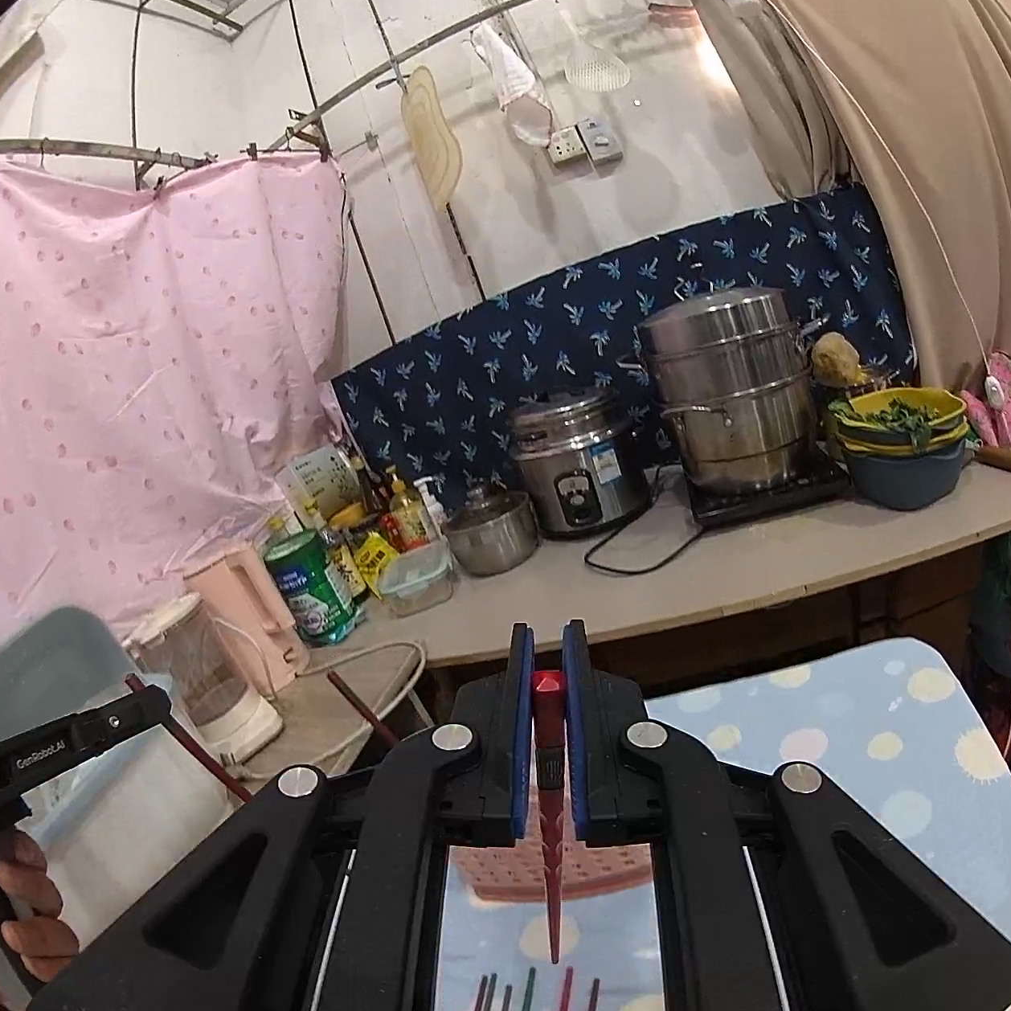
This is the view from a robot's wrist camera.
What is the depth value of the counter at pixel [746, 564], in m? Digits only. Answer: 0.683
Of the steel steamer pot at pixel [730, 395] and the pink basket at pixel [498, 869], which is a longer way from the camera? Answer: steel steamer pot
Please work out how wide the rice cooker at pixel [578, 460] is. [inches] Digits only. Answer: 8.9
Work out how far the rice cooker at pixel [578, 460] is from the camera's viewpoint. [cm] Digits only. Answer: 90.6
